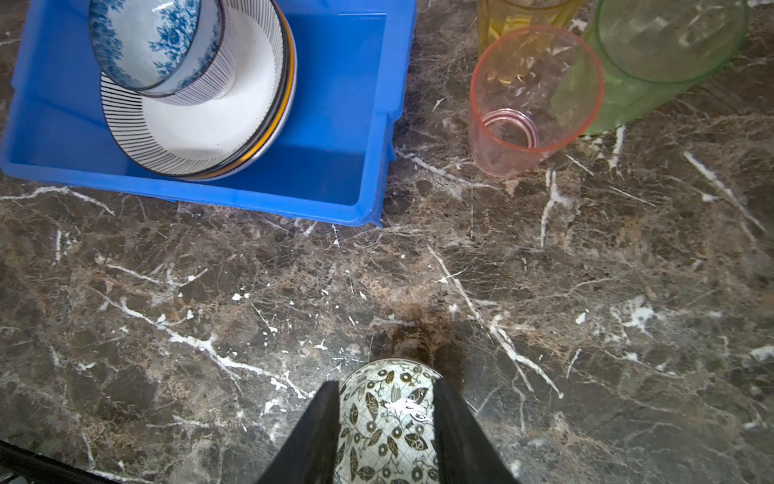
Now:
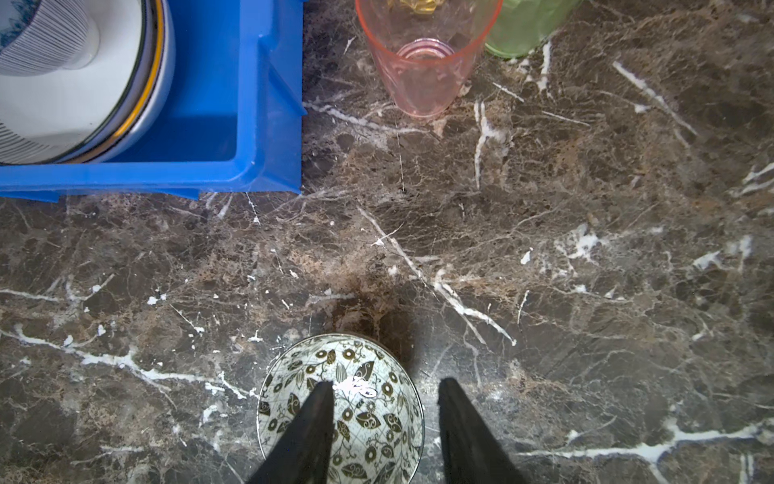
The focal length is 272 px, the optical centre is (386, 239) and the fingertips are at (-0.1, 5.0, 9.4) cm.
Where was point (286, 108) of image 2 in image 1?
[385, 157]
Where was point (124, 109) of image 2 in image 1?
[254, 141]
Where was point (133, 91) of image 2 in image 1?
[264, 127]
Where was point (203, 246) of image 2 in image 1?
[287, 257]
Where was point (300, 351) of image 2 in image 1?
[371, 368]
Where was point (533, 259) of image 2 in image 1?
[588, 321]
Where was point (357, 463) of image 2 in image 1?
[405, 480]
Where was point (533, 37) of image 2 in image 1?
[611, 124]
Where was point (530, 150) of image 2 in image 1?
[595, 220]
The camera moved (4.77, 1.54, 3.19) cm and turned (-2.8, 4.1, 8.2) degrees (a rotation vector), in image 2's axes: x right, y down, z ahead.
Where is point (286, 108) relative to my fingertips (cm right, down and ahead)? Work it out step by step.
Match in image 1: (385, 157)
Lens distortion: small
Without the rotation = (385, 157) rotated by (2.8, -4.1, -8.2) degrees = (352, 144)
Shift in x = 352 - 286 = 66 px
Pixels from centre = 352 - 386 = -34 px
Depth = (focal length * move right - pixels from centre * move ahead) / shift = (272 * 4.77 - (-34) * 3.19) / 66 = (1297.44 - (-108.46)) / 66 = 1405.9 / 66 = 21.3 cm
Right of the camera ≈ -8.0 cm
Down from the camera ≈ -9.7 cm
From the fingertips = (right, down, depth) - fingertips = (-8.0, -9.7, 21.3) - (-0.1, 5.0, 9.4) = (-7.9, -14.7, 11.9) cm
Is that point where the fingertips would close? no
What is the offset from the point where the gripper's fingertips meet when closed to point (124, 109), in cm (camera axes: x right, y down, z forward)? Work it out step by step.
Match in image 1: (254, 141)
Lens distortion: small
Without the rotation = (254, 141) rotated by (2.8, -4.1, -8.2) degrees = (212, 144)
Shift in x = 212 - 124 = 88 px
Pixels from centre = 212 - 386 = -174 px
Depth = (focal length * move right - pixels from centre * move ahead) / shift = (272 * 4.77 - (-174) * 3.19) / 88 = (1297.44 - (-555.06)) / 88 = 1852.5 / 88 = 21.1 cm
Right of the camera ≈ -20.4 cm
Down from the camera ≈ -9.4 cm
From the fingertips = (right, down, depth) - fingertips = (-20.4, -9.4, 21.1) - (-0.1, 5.0, 9.4) = (-20.3, -14.4, 11.7) cm
Is that point where the fingertips would close? no
